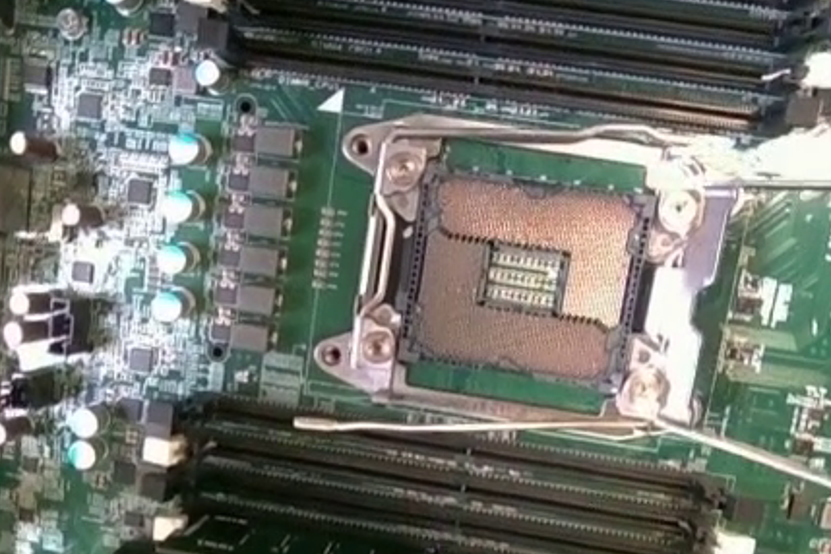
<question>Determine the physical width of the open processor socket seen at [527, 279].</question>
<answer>8.4 centimetres</answer>
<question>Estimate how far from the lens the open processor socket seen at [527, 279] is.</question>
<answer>20.0 centimetres</answer>
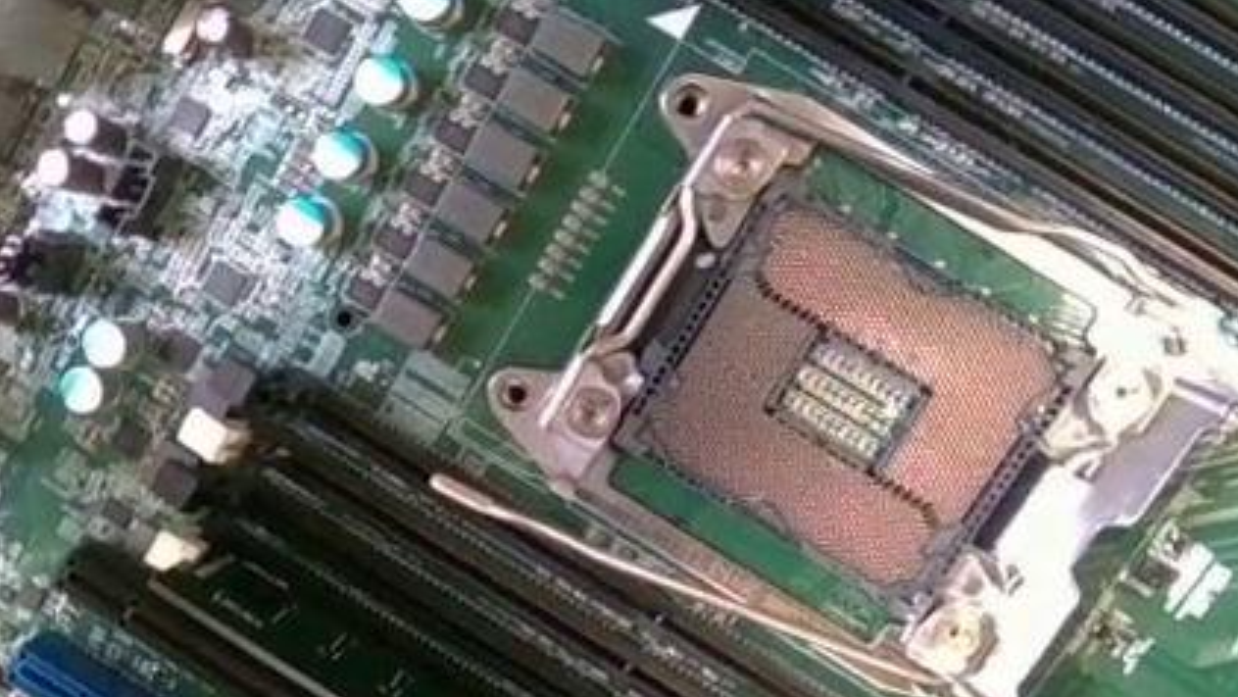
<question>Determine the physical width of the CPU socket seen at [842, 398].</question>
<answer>6.0 centimetres</answer>
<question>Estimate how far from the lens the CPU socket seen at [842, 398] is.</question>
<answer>19.0 centimetres</answer>
